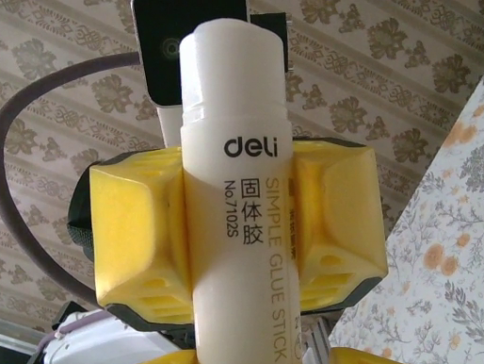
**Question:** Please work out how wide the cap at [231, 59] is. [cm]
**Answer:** 2.2 cm

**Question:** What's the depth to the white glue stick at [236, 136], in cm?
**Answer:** 7.2 cm

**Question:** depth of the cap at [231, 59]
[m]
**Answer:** 0.073 m

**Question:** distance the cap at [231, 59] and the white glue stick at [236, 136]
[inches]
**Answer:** 0.6 in

